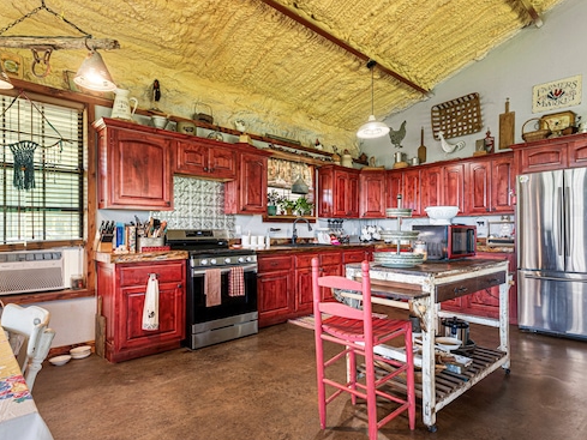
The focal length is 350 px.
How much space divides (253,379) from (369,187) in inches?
172

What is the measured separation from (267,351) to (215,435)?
1.48 metres

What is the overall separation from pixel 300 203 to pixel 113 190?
2.76m

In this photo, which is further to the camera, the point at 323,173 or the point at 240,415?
the point at 323,173

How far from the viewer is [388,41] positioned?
497 cm

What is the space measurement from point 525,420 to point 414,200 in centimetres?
420

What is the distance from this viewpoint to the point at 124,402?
2629 mm

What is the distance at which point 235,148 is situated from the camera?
4.69 m

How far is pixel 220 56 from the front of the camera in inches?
180

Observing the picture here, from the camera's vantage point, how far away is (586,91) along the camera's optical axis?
14.5 feet

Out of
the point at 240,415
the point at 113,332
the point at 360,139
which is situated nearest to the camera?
the point at 240,415

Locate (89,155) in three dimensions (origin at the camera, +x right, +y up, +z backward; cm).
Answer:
(-212, 67, -392)

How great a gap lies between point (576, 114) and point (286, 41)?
3.94 m

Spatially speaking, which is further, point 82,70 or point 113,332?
point 113,332

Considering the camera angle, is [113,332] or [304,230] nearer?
[113,332]

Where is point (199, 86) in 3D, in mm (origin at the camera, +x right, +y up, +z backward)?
(-1212, 1750, -4836)

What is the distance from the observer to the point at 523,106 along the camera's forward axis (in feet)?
16.5

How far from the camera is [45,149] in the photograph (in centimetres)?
376

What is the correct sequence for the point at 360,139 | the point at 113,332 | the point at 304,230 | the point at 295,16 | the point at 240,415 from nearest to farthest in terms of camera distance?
the point at 240,415, the point at 113,332, the point at 295,16, the point at 304,230, the point at 360,139

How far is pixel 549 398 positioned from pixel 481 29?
16.5 feet

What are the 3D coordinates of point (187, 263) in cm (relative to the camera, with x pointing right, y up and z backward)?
(-110, -46, -382)

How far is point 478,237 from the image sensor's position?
528 centimetres

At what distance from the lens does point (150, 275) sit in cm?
356
